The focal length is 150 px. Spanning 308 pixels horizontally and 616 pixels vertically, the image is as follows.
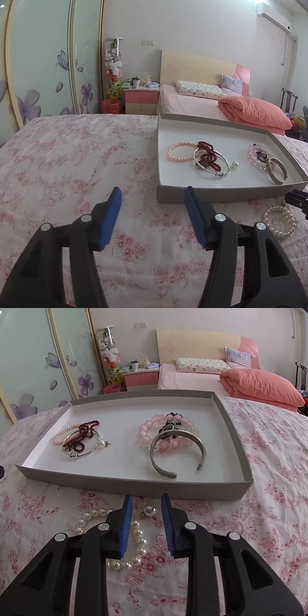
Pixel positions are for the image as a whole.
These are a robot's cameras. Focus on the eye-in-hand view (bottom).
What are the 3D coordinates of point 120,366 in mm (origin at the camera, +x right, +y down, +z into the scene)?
(-467, -1400, 1770)

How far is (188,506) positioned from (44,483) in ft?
0.664

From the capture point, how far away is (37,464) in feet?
0.663

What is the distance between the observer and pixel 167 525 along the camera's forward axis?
0.087 meters

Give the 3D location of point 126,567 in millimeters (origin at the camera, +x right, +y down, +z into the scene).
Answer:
(-22, 91, 101)

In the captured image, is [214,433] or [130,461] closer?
[130,461]

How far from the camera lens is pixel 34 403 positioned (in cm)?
80.9

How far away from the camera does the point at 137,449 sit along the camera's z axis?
19.9 centimetres

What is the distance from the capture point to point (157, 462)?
181 mm

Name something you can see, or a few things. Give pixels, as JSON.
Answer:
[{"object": "white pearl bracelet", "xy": [138, 541]}]

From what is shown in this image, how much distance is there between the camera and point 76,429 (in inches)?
10.09

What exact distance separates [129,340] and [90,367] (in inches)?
26.35

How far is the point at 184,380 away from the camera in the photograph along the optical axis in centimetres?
119.6

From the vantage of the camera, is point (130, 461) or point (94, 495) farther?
point (130, 461)

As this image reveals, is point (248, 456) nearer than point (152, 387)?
Yes

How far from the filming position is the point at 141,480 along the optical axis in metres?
0.123

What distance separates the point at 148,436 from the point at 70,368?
62.97 inches

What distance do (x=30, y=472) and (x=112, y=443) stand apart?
136 mm
